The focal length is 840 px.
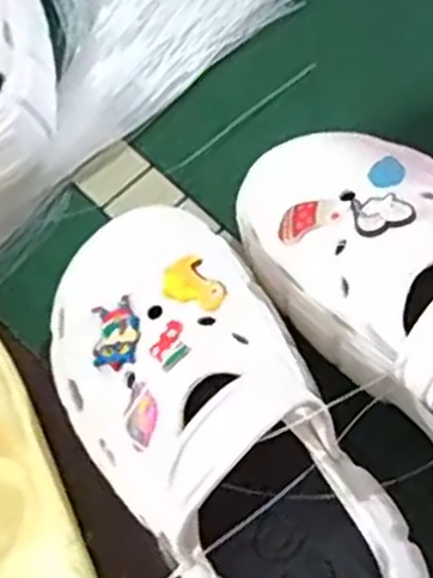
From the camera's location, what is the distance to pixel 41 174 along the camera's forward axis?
48.2cm

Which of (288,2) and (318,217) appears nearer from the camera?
(318,217)

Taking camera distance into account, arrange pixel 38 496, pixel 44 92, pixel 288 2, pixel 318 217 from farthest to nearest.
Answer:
pixel 288 2 > pixel 44 92 > pixel 38 496 > pixel 318 217

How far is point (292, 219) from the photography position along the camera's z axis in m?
0.370

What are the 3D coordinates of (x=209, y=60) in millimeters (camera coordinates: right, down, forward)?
(-3, -141, 527)

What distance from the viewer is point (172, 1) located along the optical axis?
20.96 inches

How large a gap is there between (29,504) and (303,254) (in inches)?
6.99

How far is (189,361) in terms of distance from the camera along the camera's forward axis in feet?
1.141

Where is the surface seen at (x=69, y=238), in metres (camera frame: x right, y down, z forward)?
(-0.080, -0.028, 0.485)

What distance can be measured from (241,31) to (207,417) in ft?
0.952

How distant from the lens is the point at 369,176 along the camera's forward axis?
0.379 meters

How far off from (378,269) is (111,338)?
0.120m

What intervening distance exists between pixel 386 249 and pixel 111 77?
25.0cm

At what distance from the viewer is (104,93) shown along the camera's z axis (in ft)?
1.705

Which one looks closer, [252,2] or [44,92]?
[44,92]

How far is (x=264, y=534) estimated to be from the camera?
34.4cm

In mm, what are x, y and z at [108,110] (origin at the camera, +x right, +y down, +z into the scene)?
(-63, -106, 515)

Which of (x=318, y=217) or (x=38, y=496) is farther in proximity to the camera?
(x=38, y=496)

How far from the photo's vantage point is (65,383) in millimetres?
395

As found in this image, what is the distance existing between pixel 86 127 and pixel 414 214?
235 millimetres

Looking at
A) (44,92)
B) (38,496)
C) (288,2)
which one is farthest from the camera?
(288,2)

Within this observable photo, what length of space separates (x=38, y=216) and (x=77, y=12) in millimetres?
144

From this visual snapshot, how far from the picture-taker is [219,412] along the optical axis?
0.326 meters
